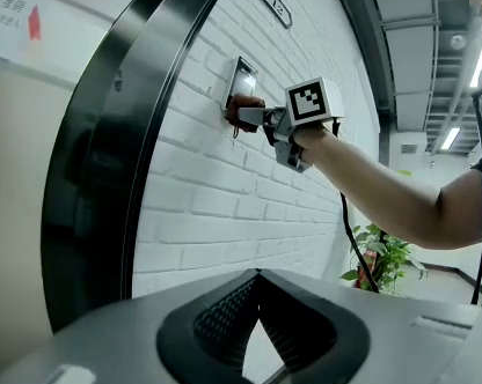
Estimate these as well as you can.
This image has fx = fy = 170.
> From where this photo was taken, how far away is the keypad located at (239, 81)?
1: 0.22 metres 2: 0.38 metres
2
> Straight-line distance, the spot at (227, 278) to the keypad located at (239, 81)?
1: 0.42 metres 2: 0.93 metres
1
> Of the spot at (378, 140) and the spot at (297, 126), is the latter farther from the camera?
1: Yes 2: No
2
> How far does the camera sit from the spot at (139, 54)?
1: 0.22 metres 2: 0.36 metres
1
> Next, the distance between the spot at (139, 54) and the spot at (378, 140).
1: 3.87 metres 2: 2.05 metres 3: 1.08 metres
1
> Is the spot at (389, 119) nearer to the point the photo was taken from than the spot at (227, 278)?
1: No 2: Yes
1
